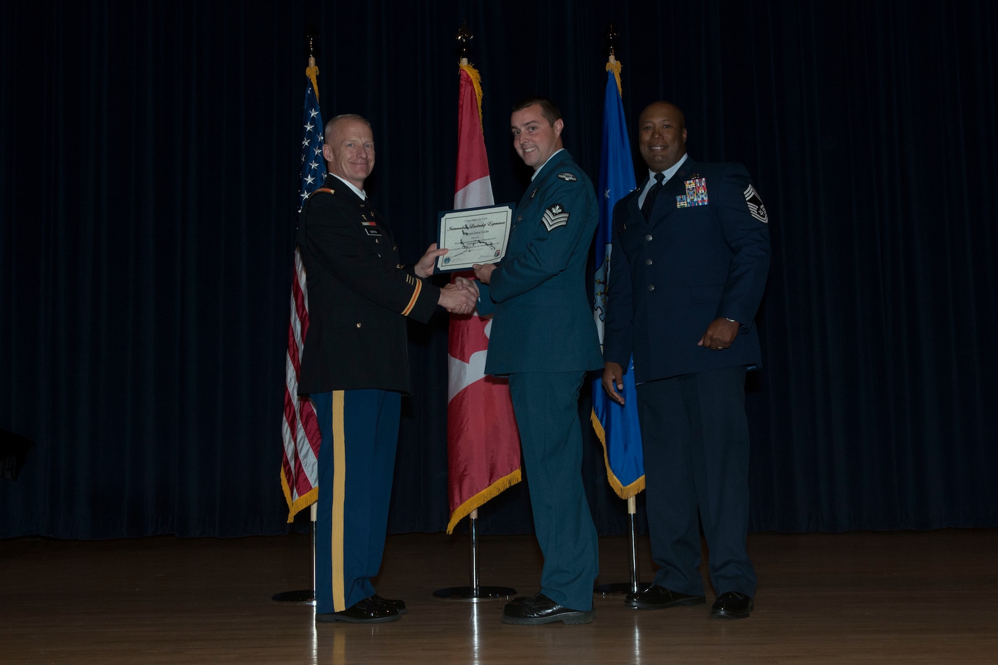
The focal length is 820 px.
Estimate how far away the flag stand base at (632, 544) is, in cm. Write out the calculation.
Edges: (636, 496), (599, 594)
Actual span ≈ 40.5 cm
Apparent span = √((636 - 599)² + (594 - 496)²) = 105 px
Depth = focal length × actual span / apparent span = 820 × 40.5 / 105 = 316.3 cm
